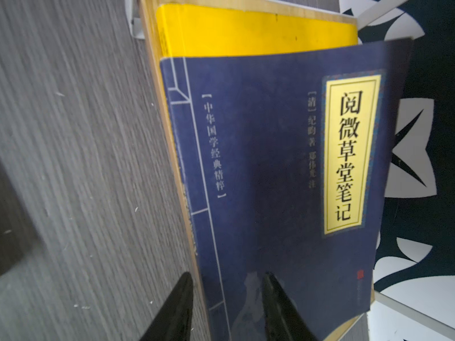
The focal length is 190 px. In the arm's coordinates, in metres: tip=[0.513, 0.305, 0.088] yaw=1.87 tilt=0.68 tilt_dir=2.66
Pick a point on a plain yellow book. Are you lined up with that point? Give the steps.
Plain yellow book: pixel (249, 32)
Where the gripper would land if lowered straight down: (219, 274)
Error right in the picture ~ 0.018 m
Error up in the picture ~ 0.124 m
Picture right, in the arm's axes = (cos(yaw), sin(yaw)) = (cos(1.87), sin(1.87)) = (-0.295, 0.956)
Picture up, in the arm's axes = (-sin(yaw), cos(yaw)) = (-0.956, -0.295)
Move = error right * picture right + error up * picture up = 0.018 * (-0.295, 0.956) + 0.124 * (-0.956, -0.295) = (-0.124, -0.019) m
New position = tip + move = (0.513, 0.305) + (-0.124, -0.019) = (0.389, 0.286) m
Length of the move = sqrt((-0.124)**2 + (-0.019)**2) = 0.125 m
Lined up (within 0.02 m)? 0.125 >= 0.02, so no
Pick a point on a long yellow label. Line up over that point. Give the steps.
Long yellow label: pixel (351, 153)
Where the gripper would land if lowered straight down: (219, 274)
Error right in the picture ~ 0.082 m
Error up in the picture ~ 0.060 m
Picture right, in the arm's axes = (cos(yaw), sin(yaw)) = (cos(1.87), sin(1.87)) = (-0.295, 0.956)
Picture up, in the arm's axes = (-sin(yaw), cos(yaw)) = (-0.956, -0.295)
Move = error right * picture right + error up * picture up = 0.082 * (-0.295, 0.956) + 0.060 * (-0.956, -0.295) = (-0.082, 0.061) m
New position = tip + move = (0.513, 0.305) + (-0.082, 0.061) = (0.431, 0.366) m
Length of the move = sqrt((-0.082)**2 + 0.061**2) = 0.102 m
Lined up already (within 0.02 m)? 0.102 >= 0.02, so no
